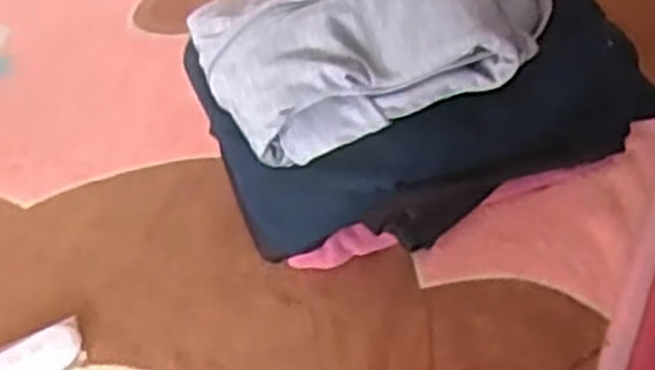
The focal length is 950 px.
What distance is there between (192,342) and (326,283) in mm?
104

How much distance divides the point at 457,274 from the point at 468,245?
1.05 inches

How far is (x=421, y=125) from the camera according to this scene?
63.0cm

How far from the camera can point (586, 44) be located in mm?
693

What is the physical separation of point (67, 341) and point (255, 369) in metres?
0.144

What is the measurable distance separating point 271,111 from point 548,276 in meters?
0.232

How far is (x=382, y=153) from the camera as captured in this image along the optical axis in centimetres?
63.1

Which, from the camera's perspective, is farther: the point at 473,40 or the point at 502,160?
the point at 502,160

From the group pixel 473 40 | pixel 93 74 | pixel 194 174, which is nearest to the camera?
pixel 473 40

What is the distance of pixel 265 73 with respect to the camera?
0.634 m

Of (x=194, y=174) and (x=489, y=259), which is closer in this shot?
(x=489, y=259)

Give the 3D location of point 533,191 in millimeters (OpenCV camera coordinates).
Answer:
(159, 5, 730)

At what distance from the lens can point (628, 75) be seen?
0.693 meters

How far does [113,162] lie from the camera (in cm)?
84.3

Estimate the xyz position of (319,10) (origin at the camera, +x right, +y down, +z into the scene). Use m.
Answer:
(-0.005, -0.120, 0.653)

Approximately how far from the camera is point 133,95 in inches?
35.92

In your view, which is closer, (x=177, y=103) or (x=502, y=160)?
(x=502, y=160)

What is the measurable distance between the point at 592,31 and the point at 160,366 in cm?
40.3

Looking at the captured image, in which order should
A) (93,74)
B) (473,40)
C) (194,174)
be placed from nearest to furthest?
(473,40) → (194,174) → (93,74)

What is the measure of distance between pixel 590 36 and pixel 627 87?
0.160 ft

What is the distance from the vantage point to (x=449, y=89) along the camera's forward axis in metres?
0.624

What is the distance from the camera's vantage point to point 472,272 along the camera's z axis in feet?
2.234

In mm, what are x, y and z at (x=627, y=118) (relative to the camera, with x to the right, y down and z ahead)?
(221, -49, 695)
